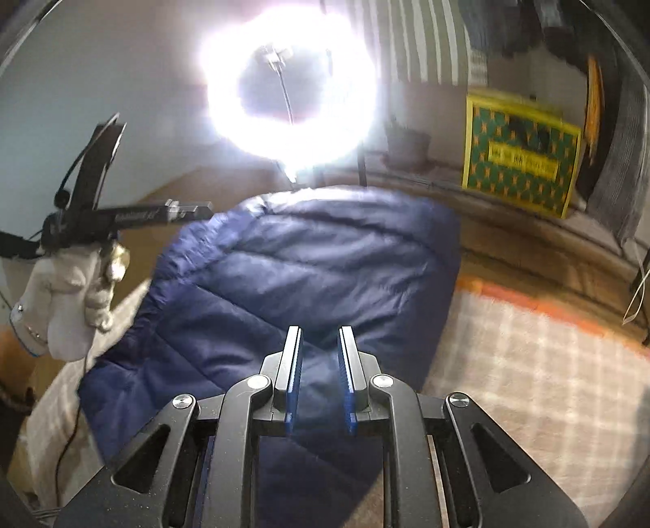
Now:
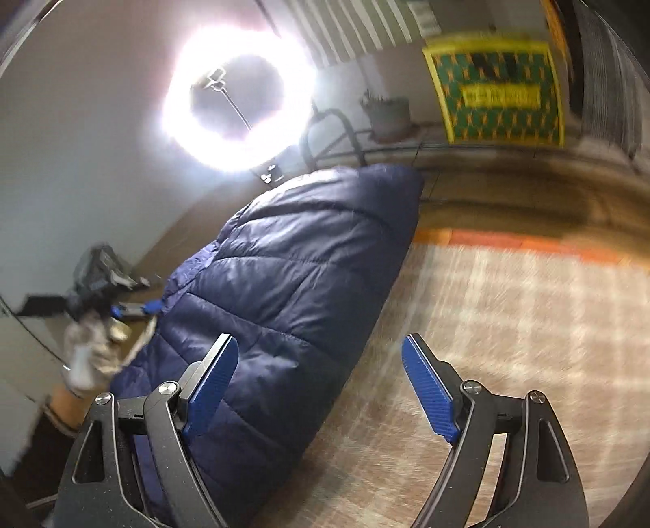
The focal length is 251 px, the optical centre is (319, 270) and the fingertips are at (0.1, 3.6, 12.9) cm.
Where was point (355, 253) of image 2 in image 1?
[427, 289]
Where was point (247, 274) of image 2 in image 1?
[300, 285]
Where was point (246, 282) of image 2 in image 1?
[301, 294]
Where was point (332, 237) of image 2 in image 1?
[406, 268]
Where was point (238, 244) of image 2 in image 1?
[278, 245]
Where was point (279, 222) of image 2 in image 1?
[339, 236]
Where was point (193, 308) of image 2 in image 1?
[219, 310]
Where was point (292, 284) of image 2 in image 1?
[369, 308]
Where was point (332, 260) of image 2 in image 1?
[410, 292]
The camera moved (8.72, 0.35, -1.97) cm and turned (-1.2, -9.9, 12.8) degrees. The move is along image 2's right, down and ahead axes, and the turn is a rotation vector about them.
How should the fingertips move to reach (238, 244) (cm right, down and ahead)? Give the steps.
In image 1: (278, 245)
Lens distortion: small
With the camera's turn undone = (278, 245) rotated by (1.2, 9.9, -12.8) degrees = (316, 245)
Disparity in x = 316 − 238 = 78 px
Pixels from centre = 316 − 319 = -3 px
Depth = (focal length × move right − pixels from centre × move ahead) / disparity = (251 × 8.72 − (-3) × (-1.97)) / 78 = (2188.72 − 5.91) / 78 = 2182.81 / 78 = 28.0 cm
Right of the camera ≈ -9.3 cm
Down from the camera ≈ -3.0 cm
From the fingertips = (right, down, depth) − fingertips = (-9.3, -3.0, 28.0) − (0.1, 3.6, 12.9) = (-9.4, -6.6, 15.1) cm
Is that point where the fingertips would close? no
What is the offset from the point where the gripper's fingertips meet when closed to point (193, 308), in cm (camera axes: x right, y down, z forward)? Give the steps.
In image 1: (219, 310)
Lens distortion: too large to triangulate
Depth by eye ≈ 25.3 cm
Right of the camera ≈ -14.1 cm
Down from the camera ≈ 4.2 cm
From the fingertips = (right, down, depth) − fingertips = (-14.1, 4.2, 25.3) − (0.1, 3.6, 12.9) = (-14.2, 0.6, 12.4) cm
Is that point where the fingertips would close? no
